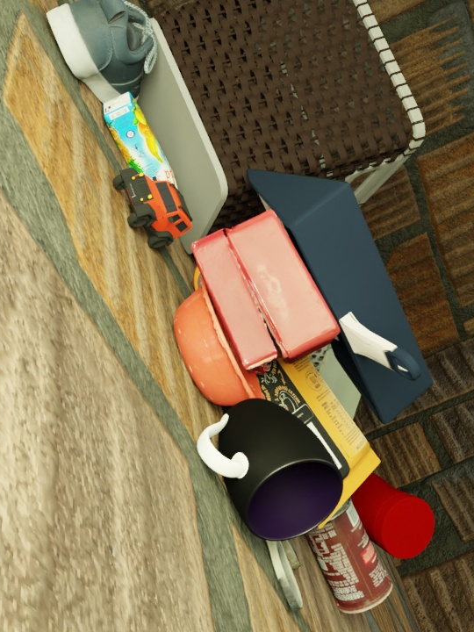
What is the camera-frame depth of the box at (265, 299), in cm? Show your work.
Edge pixels: (233, 227), (295, 360)
True size across the line of sight ≈ 13.4 cm
Apparent size = √((295 - 233)² + (360 - 227)²) = 147 px
Focal length ≈ 810 px
Distance from the camera = focal length · true size / apparent size = 810 · 13.4 / 147 = 73.8 cm
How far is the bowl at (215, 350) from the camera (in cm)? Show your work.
Edge pixels: (197, 287), (261, 398)
True size across the line of sight ≈ 11.5 cm
Apparent size = √((261 - 197)² + (398 - 287)²) = 128 px
Distance from the camera = focal length · true size / apparent size = 810 · 11.5 / 128 = 72.8 cm
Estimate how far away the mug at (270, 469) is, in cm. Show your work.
Edge pixels: (232, 405), (314, 528)
True size across the line of sight ≈ 11.7 cm
Apparent size = √((314 - 232)² + (528 - 405)²) = 148 px
Distance from the camera = focal length · true size / apparent size = 810 · 11.7 / 148 = 64.0 cm
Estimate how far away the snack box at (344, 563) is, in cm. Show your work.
Edge pixels: (328, 521), (372, 608)
True size across the line of sight ≈ 11.6 cm
Apparent size = √((372 - 328)² + (608 - 521)²) = 97 px
Distance from the camera = focal length · true size / apparent size = 810 · 11.6 / 97 = 96.9 cm
